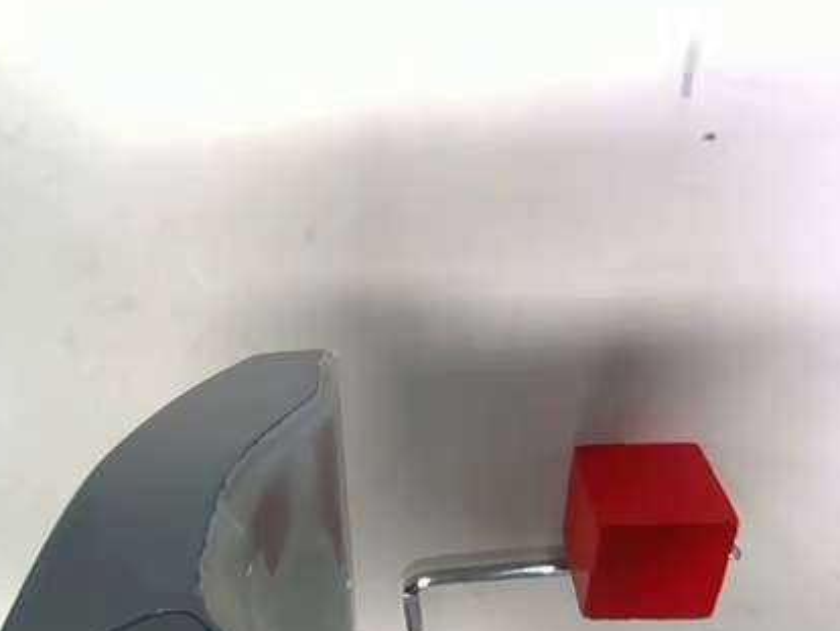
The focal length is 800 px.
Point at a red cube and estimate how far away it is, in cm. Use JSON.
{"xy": [650, 522], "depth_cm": 22.3}
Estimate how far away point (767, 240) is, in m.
0.21
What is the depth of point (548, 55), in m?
0.19
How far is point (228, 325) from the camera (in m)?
0.24
